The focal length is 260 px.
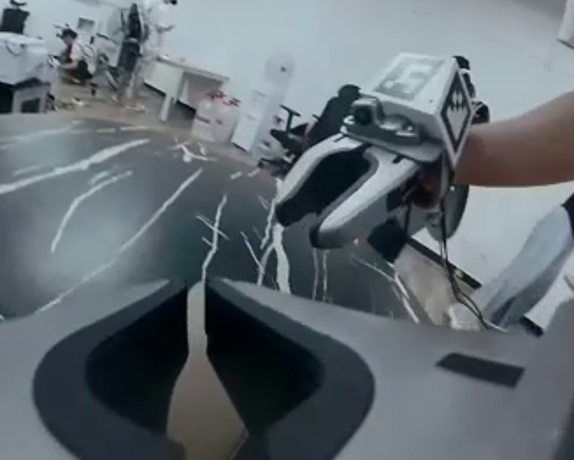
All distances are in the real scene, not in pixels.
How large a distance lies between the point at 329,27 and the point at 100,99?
9.781ft

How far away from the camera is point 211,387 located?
19.0 centimetres

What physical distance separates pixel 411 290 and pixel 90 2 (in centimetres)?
589.9

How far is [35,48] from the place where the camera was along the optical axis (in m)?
0.777

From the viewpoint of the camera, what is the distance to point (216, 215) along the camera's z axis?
14.66 inches

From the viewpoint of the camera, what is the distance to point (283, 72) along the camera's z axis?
2702mm

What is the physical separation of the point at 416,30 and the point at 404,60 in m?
2.922

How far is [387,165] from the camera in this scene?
0.715 feet

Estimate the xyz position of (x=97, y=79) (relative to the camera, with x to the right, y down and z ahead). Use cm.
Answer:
(-269.7, -212.6, 273.1)

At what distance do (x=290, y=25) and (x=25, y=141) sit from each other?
3342 millimetres

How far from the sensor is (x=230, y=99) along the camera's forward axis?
9.629ft

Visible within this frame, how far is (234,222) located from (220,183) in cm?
11.6

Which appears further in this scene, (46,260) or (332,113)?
(332,113)

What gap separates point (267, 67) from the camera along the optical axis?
276.0 centimetres

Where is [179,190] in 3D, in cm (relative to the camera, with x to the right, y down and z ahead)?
(-15.9, -5.6, 37.6)

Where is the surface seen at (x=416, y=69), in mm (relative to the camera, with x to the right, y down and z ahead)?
(131, -137, 221)

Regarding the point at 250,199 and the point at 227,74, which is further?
the point at 227,74

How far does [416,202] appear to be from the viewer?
24.2 cm

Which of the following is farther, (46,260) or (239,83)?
(239,83)

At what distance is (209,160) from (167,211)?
0.807ft

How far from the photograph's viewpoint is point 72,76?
2.496m

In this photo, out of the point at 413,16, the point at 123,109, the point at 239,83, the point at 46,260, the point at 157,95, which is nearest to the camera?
the point at 46,260

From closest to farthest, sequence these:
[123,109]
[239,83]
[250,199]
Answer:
[250,199] < [123,109] < [239,83]
